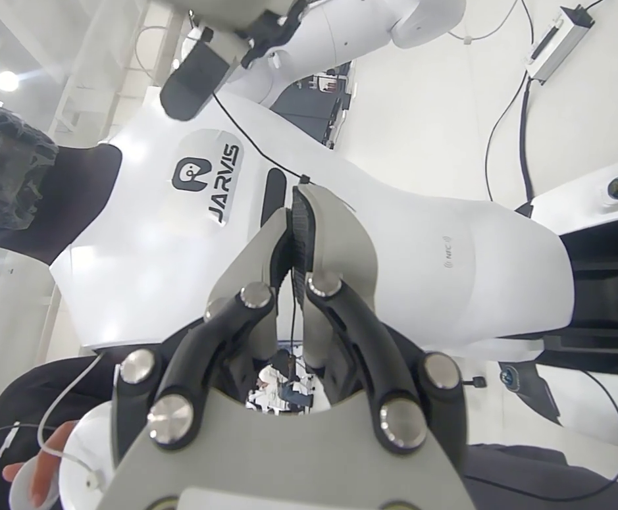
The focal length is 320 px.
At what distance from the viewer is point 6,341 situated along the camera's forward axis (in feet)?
12.412

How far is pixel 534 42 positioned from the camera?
1272mm

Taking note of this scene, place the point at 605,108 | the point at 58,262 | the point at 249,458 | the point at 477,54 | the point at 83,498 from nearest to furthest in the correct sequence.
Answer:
the point at 249,458 < the point at 83,498 < the point at 58,262 < the point at 605,108 < the point at 477,54

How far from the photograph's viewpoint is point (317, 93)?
11.628 feet

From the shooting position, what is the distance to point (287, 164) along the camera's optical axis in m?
0.303

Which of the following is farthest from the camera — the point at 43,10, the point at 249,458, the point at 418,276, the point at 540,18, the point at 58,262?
the point at 43,10

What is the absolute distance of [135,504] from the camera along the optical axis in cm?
5.3

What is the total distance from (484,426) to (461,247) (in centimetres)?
140.7

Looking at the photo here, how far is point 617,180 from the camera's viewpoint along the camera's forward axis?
0.641 meters

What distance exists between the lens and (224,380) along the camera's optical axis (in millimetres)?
75

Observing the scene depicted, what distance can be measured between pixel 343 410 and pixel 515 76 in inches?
72.47

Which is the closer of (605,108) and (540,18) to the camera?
(605,108)

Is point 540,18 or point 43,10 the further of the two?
point 43,10

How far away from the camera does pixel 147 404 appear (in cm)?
6.8

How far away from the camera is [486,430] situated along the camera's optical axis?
57.39 inches

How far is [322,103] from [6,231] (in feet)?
12.466

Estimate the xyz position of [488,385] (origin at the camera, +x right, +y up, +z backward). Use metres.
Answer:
(0.777, -0.553, -1.481)

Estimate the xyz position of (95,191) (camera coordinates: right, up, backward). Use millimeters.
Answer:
(-196, 57, -271)

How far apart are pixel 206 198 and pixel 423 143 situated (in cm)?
216.1

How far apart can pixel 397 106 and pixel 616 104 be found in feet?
5.590

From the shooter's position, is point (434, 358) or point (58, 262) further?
point (58, 262)

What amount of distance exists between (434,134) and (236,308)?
221.9cm

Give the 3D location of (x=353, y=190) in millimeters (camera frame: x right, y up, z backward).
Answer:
(57, 75, -359)
